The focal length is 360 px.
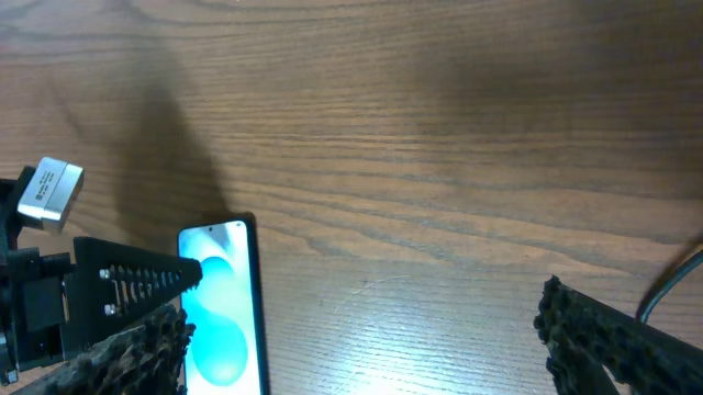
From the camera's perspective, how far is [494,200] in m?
0.238

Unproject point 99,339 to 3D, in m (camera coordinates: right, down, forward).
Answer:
(-0.137, 0.080, 0.195)

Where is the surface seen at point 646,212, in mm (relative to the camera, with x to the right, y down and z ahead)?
(178, 10, 210)

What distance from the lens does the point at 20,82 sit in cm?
41.9

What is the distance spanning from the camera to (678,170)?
0.681 feet

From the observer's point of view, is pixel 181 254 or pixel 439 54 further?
pixel 181 254

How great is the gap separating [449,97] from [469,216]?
0.087 m

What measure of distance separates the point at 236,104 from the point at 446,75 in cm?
17.9

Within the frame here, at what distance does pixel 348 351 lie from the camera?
0.259 meters

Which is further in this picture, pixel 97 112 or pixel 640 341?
pixel 97 112

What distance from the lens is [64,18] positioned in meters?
0.406

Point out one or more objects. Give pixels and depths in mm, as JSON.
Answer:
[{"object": "phone", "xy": [225, 318], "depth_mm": 284}]

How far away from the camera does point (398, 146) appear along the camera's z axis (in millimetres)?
263

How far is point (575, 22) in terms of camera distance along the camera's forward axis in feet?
0.769

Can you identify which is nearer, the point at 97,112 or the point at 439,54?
the point at 439,54

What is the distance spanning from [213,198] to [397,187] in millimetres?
162

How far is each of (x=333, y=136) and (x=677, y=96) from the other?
22.0 centimetres

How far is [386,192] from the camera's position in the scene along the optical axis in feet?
0.862
